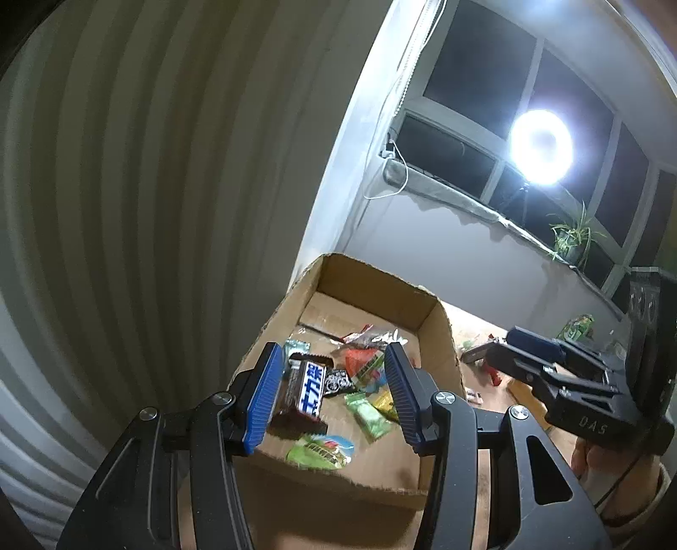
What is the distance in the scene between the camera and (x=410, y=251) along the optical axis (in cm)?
85.6

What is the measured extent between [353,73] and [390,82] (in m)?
0.332

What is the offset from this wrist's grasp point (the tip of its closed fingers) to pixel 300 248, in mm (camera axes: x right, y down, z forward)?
(-26, -61, 72)

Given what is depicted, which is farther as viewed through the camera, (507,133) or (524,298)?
(507,133)

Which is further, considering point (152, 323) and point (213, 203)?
point (152, 323)

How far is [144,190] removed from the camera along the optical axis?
16.2 centimetres

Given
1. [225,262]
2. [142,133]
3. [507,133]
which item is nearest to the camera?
[142,133]

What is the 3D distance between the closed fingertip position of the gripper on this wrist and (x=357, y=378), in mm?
119

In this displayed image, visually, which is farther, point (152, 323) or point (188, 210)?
point (152, 323)

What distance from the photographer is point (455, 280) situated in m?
0.866

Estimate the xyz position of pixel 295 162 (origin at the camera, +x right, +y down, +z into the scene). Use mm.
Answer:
(-27, -84, 169)

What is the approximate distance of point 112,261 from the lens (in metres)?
0.155

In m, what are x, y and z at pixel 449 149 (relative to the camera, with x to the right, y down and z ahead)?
(0.701, -0.806, 1.326)

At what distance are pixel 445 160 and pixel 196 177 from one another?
1.563 metres

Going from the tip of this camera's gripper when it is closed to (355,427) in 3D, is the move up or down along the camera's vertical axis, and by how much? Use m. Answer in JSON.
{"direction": "down", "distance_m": 0.089}

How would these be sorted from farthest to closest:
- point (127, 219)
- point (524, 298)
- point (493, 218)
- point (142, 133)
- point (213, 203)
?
point (524, 298)
point (493, 218)
point (213, 203)
point (127, 219)
point (142, 133)

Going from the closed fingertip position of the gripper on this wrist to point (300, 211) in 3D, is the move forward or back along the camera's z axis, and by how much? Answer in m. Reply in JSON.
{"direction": "forward", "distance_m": 0.056}

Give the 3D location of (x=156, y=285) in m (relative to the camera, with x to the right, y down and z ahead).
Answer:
(-0.185, 0.004, 0.226)

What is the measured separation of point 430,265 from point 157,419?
898 millimetres

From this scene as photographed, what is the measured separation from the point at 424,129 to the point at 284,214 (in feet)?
4.997

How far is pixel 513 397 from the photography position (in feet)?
0.962

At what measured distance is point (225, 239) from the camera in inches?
8.33

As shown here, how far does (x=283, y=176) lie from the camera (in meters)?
0.176

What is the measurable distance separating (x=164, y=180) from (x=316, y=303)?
0.734ft

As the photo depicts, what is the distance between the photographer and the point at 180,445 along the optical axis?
2.36 inches

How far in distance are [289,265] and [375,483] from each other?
191 mm

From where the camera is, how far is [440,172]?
4.620 ft
